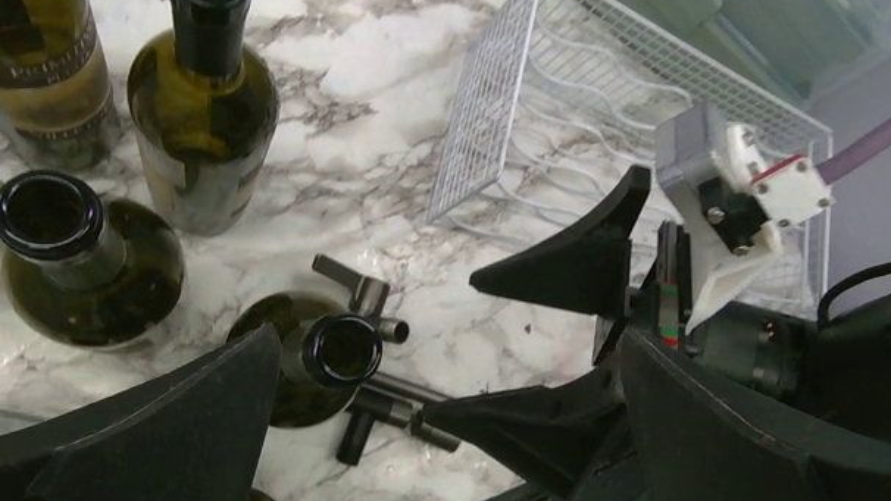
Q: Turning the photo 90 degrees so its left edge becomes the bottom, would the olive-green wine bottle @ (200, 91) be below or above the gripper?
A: below
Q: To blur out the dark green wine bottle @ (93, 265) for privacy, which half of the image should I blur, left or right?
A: left
